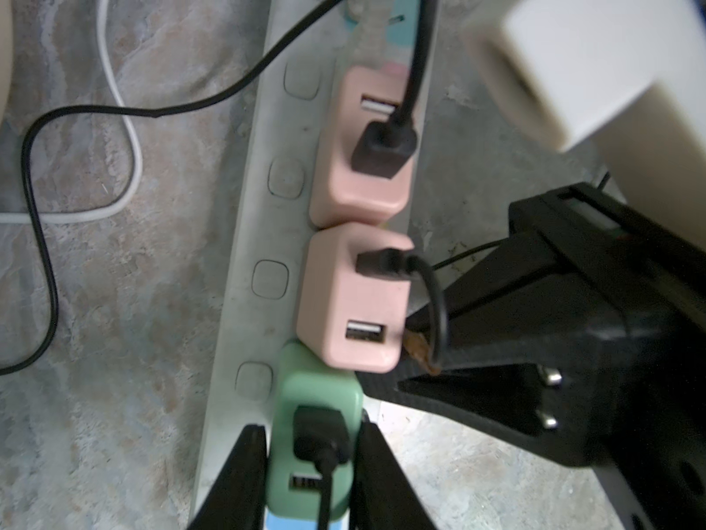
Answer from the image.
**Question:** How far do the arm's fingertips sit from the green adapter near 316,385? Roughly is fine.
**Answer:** About 2 cm from the green adapter near 316,385.

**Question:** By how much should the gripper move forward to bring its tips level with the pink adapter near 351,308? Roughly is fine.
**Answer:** Estimated 1 cm.

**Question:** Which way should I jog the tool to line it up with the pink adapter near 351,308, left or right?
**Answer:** Going by the photo, right.

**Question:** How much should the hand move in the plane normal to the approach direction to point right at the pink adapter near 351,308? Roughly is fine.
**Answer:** Go 1 cm to the right and 4 cm up.

